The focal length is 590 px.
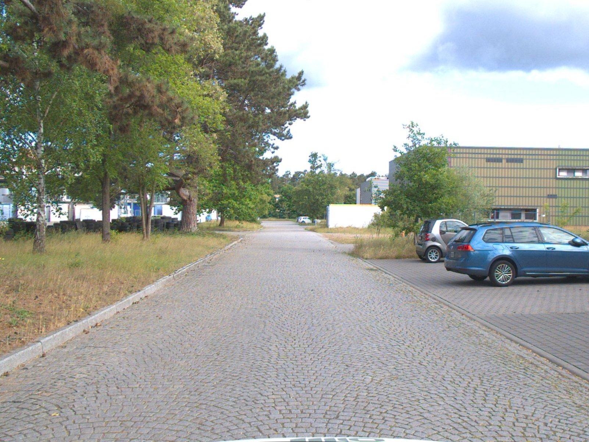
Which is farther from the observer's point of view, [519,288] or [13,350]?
[519,288]

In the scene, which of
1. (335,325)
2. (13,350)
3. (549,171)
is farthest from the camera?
(549,171)

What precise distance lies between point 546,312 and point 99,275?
28.8 ft

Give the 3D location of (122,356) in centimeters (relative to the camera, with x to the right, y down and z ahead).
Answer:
(-191, 144, 665)

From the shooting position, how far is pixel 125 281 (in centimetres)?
1238

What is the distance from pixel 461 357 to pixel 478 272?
808 centimetres

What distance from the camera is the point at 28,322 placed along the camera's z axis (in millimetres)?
7505

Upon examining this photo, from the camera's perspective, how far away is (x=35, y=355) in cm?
665

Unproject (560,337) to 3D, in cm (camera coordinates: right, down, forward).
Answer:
(377, 157, 837)

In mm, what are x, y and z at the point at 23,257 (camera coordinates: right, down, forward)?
(-6831, 870, 15110)

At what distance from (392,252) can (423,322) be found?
50.5 feet

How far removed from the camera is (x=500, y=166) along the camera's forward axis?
254 feet

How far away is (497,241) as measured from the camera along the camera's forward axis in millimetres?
14455

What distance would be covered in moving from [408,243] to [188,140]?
10051mm

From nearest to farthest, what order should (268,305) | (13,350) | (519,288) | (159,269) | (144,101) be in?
(13,350)
(268,305)
(144,101)
(519,288)
(159,269)

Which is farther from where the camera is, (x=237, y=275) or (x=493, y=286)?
(x=237, y=275)

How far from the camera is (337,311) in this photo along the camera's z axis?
975 centimetres

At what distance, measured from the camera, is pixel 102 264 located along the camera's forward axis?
1334 centimetres

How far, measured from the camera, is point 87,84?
17594mm

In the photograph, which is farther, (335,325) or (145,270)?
(145,270)

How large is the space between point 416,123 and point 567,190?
60019 millimetres

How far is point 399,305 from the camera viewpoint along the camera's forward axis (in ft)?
35.2

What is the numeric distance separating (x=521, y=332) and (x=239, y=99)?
2472 cm
